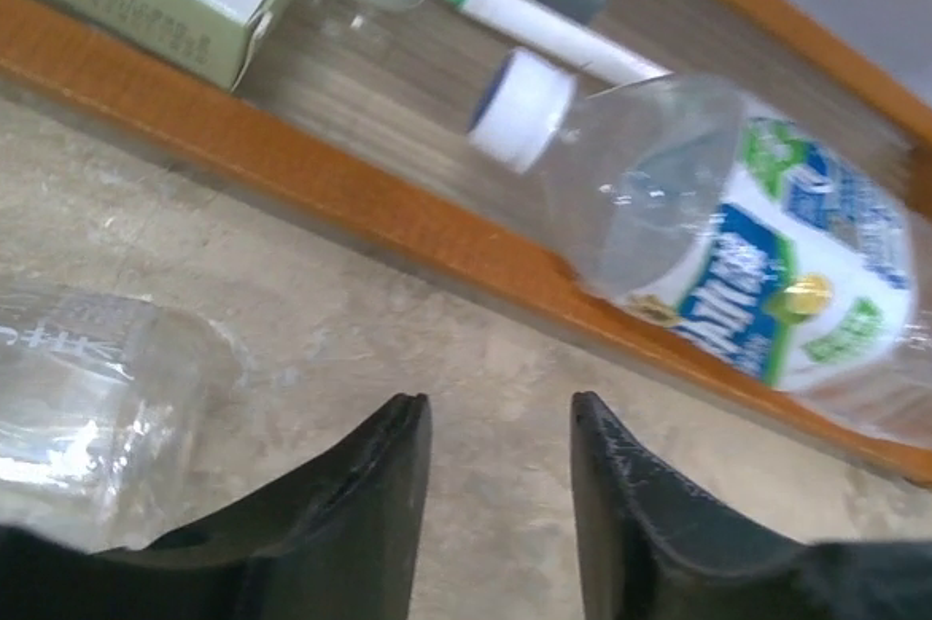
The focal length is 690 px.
Operator: Which direction, left or right, would you tug the bottle @ (727,231) to get it farther from the middle of the image?
Robot: Right
Operator: If pixel rows were numbered from the bottom of the photo upward, which of the white cap @ (530,96) or the bottle @ (727,231) would sit on a higher-numbered row?
Robot: The white cap
Operator: If you number the objects in this photo along a horizontal line so that the bottle @ (727,231) gets a larger number than the white cap @ (530,96), do you start counting from the left or right?
Robot: Left
